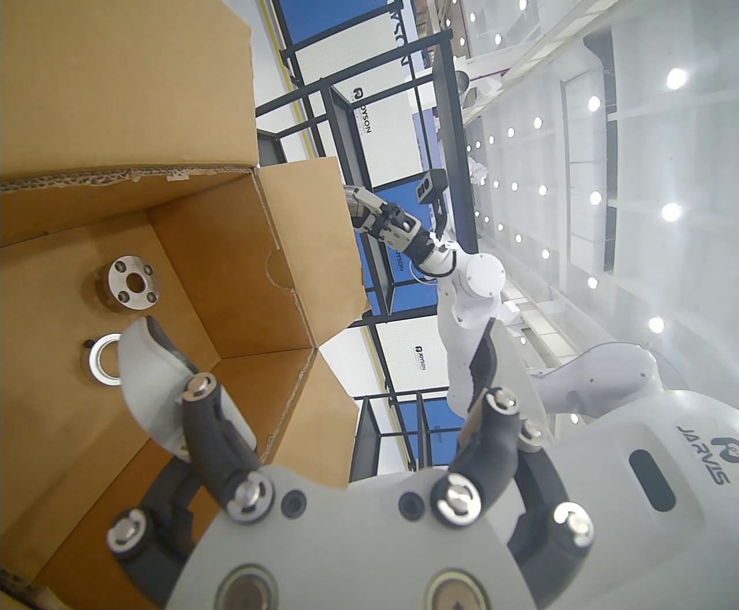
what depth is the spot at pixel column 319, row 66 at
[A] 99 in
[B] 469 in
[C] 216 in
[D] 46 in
A
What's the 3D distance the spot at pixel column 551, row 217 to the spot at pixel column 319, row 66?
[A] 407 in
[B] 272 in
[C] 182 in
C
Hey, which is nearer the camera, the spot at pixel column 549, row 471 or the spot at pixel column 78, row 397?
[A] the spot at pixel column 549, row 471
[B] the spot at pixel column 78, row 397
A
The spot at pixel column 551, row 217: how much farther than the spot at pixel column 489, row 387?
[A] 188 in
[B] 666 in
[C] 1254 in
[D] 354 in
A
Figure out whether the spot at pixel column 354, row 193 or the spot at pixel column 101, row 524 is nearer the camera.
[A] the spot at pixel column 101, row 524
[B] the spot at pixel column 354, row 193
A
